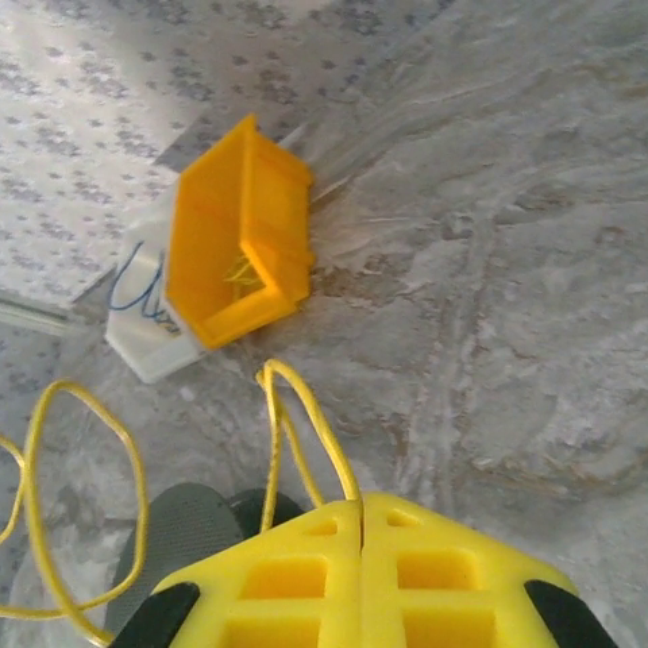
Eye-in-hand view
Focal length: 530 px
What's the camera's distance to the yellow bin seen at [255, 259] (millimetres)? Format: JSON
Answer: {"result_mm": 413}
Longest side of the yellow bin seen at [255, 259] — how long (millimetres)? Format: JSON
Answer: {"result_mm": 197}
